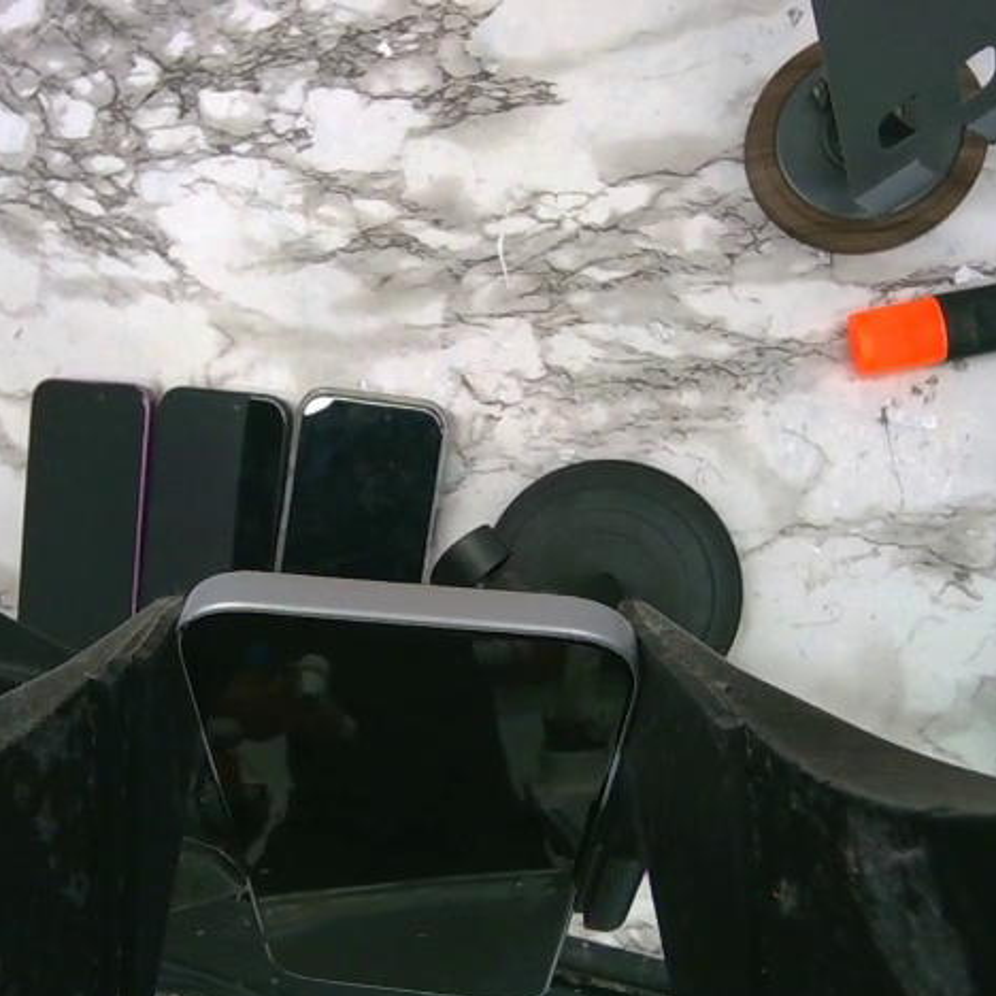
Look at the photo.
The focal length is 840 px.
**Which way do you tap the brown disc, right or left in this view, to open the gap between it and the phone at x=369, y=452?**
Right.

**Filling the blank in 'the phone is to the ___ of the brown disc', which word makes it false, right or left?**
Right.

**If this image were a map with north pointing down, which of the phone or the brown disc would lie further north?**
The phone.

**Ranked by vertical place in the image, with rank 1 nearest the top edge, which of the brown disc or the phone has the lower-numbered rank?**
The brown disc.

